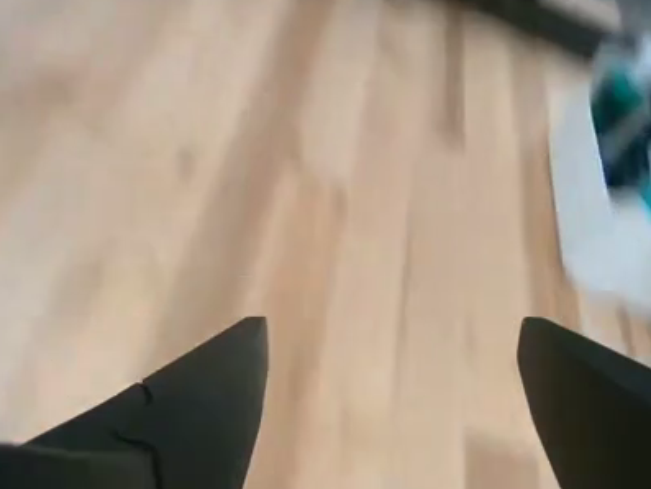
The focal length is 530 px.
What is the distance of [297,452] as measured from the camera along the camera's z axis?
0.823 feet

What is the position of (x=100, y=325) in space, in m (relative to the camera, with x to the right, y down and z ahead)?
(-0.106, 0.038, 0.256)

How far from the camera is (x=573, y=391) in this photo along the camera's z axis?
3.28 inches

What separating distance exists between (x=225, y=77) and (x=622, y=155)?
328 mm

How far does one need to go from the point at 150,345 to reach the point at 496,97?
366mm

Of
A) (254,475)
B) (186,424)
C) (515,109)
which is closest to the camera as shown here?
(186,424)

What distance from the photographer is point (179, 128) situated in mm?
339

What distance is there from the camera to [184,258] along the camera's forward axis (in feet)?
0.951

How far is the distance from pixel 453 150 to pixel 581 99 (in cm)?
11.6

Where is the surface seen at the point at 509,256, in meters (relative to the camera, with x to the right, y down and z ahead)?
(0.129, 0.009, 0.366)

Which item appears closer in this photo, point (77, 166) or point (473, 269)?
point (77, 166)

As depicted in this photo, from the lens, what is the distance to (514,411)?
11.75 inches

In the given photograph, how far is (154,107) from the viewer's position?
342 mm

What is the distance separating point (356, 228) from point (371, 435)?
0.420 ft

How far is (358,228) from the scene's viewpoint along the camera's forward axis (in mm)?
338

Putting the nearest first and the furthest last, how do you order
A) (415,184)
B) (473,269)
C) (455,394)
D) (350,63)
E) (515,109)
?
1. (455,394)
2. (473,269)
3. (415,184)
4. (350,63)
5. (515,109)

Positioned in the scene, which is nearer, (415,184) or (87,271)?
(87,271)

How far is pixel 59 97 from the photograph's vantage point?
0.324 m

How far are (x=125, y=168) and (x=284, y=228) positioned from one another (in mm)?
96

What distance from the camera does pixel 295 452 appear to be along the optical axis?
0.822 feet

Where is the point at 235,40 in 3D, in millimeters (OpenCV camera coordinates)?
(-67, -153, 403)

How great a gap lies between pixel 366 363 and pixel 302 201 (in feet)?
0.362
